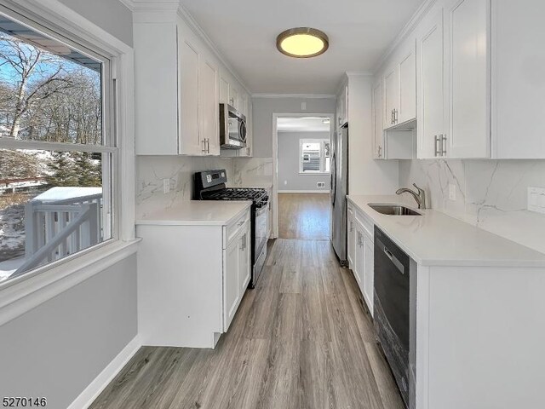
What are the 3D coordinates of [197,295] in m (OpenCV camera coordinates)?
(-0.50, 0.61, 2.49)

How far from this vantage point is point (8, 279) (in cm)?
148

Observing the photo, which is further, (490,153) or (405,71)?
(405,71)

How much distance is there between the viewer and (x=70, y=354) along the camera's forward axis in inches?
70.3

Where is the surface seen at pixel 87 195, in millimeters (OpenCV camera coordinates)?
(-1015, -49, 2039)

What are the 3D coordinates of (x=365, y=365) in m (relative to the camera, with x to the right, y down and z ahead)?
(0.57, 0.98, 2.27)

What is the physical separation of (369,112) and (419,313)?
310cm

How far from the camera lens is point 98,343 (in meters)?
2.03

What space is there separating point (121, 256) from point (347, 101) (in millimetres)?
3118

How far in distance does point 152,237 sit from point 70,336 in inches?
32.3

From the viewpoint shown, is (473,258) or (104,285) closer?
(473,258)

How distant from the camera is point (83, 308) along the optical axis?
6.19ft

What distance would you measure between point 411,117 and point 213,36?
67.8 inches

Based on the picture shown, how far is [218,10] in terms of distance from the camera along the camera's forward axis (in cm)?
255

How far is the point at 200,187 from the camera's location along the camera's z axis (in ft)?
12.8

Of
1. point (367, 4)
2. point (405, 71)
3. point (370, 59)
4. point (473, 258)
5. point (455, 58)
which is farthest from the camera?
point (370, 59)

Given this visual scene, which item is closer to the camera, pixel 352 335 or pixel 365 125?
pixel 352 335

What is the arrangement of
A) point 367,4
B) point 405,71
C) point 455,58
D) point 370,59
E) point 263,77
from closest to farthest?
point 455,58, point 367,4, point 405,71, point 370,59, point 263,77

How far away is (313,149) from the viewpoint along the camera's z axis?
13.7 metres

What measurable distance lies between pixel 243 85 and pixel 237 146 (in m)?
1.31

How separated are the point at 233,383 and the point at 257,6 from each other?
7.74 feet

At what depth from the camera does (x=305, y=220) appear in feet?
26.1

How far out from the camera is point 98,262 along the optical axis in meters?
1.98
